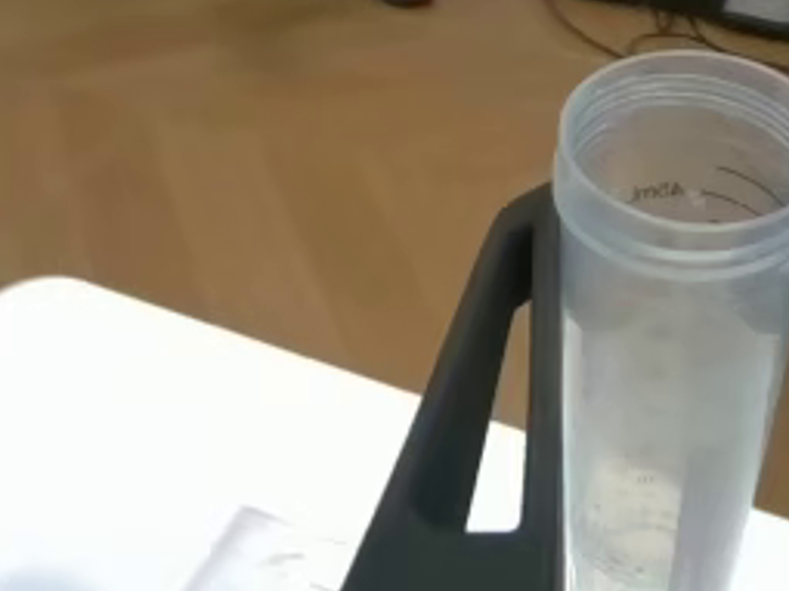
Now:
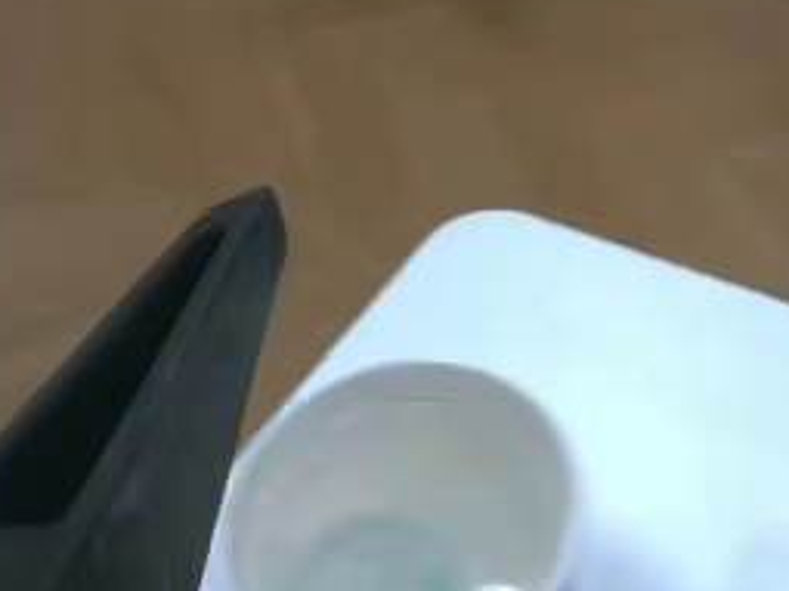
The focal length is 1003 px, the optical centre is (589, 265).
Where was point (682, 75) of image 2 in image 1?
[447, 114]
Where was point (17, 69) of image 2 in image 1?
out of view
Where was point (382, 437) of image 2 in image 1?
out of view
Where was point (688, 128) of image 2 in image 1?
[449, 166]
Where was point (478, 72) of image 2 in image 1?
[244, 113]
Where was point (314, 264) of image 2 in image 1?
hidden
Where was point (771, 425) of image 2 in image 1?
[252, 462]
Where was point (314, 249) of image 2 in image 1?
hidden
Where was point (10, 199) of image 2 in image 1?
out of view
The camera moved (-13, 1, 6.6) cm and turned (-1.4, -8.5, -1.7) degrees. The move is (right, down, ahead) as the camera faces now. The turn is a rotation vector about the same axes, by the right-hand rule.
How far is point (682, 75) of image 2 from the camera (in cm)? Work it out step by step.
Match in image 1: (447, 114)
Lens distortion: small
Corrected for the turn = (447, 114) rotated by (1.4, 8.5, 1.7) degrees = (601, 88)
Disparity in x = 601 - 682 = -81 px
Pixels from centre = 601 - 589 = 12 px
Depth = (focal length · move right - pixels from centre · move ahead) / disparity = (1003 · (-13) - 12 · 6.6) / (-81) = (-13039 - 79.2) / (-81) = -13118.2 / (-81) = 162.0 cm
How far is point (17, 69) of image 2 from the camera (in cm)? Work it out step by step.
Match in image 1: out of view, so can't triangulate
Depth by eye ≈ 172.5 cm
